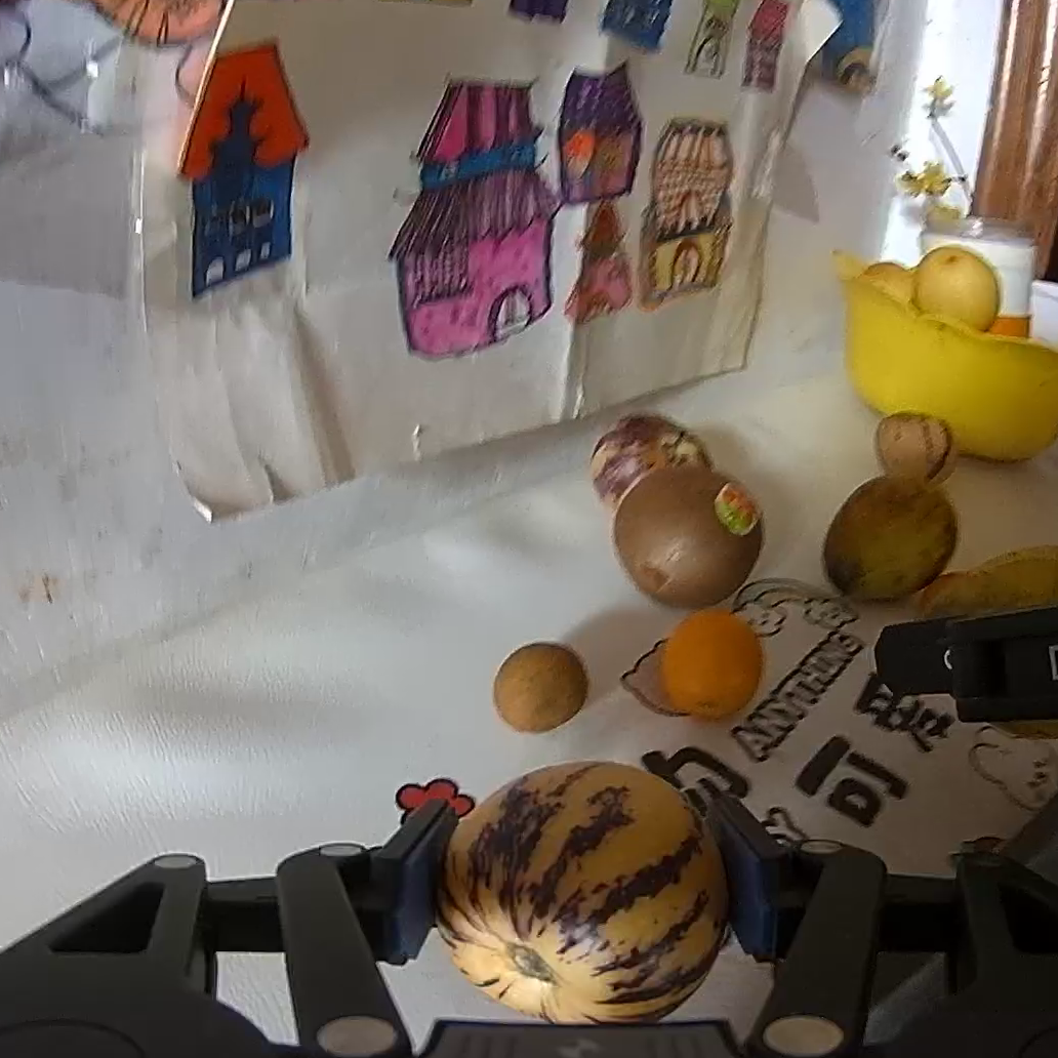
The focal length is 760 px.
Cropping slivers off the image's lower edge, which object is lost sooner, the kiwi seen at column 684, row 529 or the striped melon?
the striped melon
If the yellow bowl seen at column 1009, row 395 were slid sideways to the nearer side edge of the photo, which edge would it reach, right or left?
right
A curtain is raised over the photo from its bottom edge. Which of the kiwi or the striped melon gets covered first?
the striped melon
